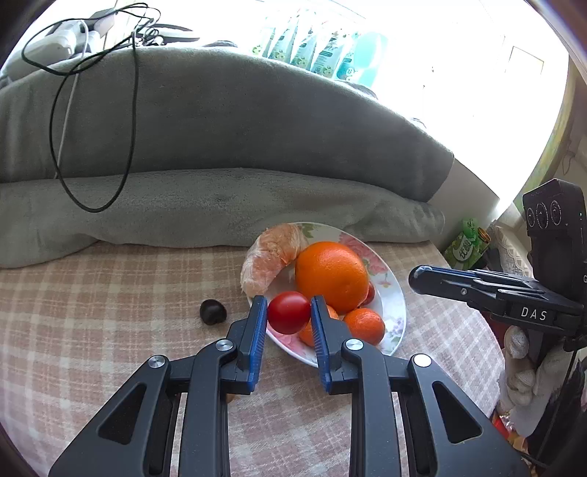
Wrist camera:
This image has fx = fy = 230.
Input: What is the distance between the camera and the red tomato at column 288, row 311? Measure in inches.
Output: Approximately 4.7 inches
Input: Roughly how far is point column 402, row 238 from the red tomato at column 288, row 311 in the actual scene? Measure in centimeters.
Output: Approximately 32.0 centimeters
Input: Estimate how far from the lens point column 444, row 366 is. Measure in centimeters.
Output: Approximately 21.1 centimeters
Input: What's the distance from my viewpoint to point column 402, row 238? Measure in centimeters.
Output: Approximately 36.4 centimeters
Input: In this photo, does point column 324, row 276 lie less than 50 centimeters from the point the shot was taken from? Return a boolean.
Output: True
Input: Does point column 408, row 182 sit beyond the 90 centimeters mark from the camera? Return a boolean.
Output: False
